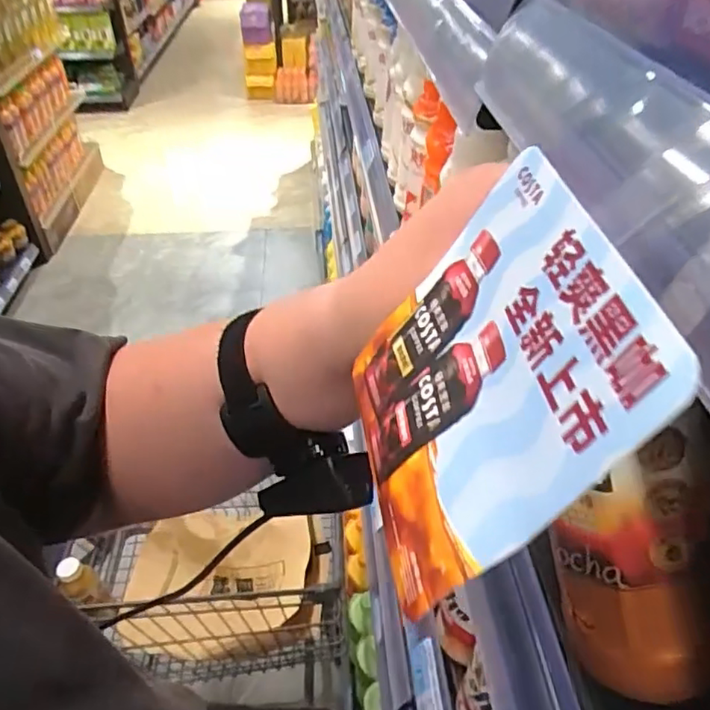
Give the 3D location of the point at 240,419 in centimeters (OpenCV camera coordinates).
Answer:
(-6.2, 3.5, 32.2)

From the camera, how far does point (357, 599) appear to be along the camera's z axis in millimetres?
1263

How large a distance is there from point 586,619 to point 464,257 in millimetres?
162

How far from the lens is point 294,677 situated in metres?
1.459

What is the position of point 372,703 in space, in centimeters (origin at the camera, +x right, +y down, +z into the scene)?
(3.5, 67.9, 114.6)

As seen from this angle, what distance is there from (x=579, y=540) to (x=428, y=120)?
423mm

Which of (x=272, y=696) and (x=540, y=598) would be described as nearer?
(x=540, y=598)

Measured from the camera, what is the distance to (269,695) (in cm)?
144.5

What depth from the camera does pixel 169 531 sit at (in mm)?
1182

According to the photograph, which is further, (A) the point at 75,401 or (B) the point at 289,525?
(B) the point at 289,525

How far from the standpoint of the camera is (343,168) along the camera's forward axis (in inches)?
54.34

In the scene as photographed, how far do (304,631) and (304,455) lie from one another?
30.66 inches

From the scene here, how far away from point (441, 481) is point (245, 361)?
20.6cm

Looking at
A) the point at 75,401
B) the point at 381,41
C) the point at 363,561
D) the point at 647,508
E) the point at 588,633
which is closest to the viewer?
the point at 647,508

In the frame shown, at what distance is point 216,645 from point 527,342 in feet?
3.221

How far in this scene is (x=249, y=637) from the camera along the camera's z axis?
0.948 meters

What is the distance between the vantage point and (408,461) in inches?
5.62

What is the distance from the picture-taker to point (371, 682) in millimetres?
1194

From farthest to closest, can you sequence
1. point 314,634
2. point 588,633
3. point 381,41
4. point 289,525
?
point 289,525 > point 314,634 > point 381,41 > point 588,633

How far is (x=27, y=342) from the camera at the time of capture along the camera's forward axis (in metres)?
0.367

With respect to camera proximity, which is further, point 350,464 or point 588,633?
point 350,464

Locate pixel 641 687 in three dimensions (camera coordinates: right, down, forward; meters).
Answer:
(0.108, 0.126, 0.224)

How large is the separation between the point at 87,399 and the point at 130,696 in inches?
6.61
